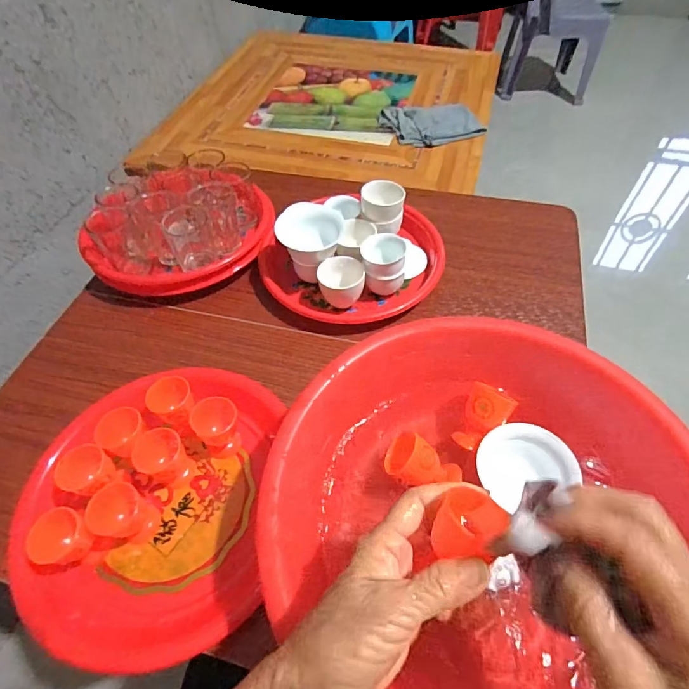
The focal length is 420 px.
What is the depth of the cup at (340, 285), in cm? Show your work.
Endpoints: (340, 256), (340, 309)
True size ≈ 6.6 cm
Size in the image = 309 - 256 = 53 px
Distance = focal length · true size / size in the image = 420 · 6.6 / 53 = 52.3 cm
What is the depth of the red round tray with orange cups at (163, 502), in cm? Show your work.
Endpoints: (150, 374), (150, 672)
True size ≈ 26.8 cm
Size in the image = 672 - 374 = 298 px
Distance = focal length · true size / size in the image = 420 · 26.8 / 298 = 37.8 cm
